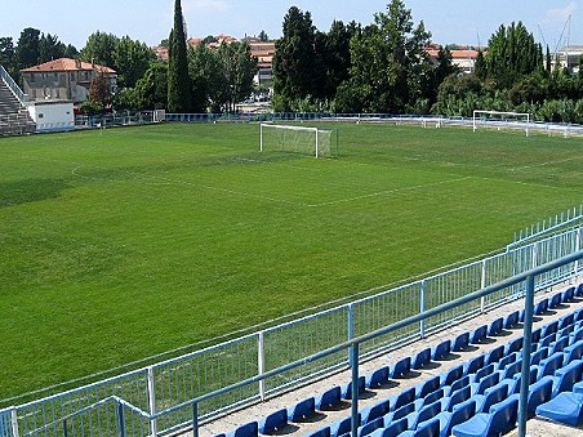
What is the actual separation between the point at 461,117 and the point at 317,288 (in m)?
53.7

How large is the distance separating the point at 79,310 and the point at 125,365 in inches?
159

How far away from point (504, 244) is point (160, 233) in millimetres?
11681

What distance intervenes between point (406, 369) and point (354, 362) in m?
6.37

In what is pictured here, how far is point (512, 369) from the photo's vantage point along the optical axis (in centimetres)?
1003

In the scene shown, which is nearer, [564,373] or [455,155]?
[564,373]

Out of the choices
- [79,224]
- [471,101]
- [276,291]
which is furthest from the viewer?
[471,101]

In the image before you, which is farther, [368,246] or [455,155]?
[455,155]

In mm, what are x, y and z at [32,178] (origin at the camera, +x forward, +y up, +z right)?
(40099, 2128, -13748)

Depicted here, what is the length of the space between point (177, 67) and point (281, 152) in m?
29.6

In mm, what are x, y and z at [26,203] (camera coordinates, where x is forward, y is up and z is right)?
(33050, 679, -11611)

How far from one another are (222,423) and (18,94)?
68.6m

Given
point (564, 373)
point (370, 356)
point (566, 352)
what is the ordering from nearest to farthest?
point (564, 373), point (566, 352), point (370, 356)

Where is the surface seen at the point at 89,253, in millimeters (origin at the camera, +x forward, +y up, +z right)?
(23854, -1103, -6393)

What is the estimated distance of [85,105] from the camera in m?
79.1

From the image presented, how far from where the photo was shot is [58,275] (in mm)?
21311

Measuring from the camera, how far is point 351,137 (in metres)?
59.3

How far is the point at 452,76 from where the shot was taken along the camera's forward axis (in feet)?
257

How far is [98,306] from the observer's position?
18.4 metres

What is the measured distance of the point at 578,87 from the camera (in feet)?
234

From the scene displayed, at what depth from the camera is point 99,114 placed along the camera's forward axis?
7896cm

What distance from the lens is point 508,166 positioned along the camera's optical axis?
1634 inches

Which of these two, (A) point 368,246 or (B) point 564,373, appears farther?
(A) point 368,246
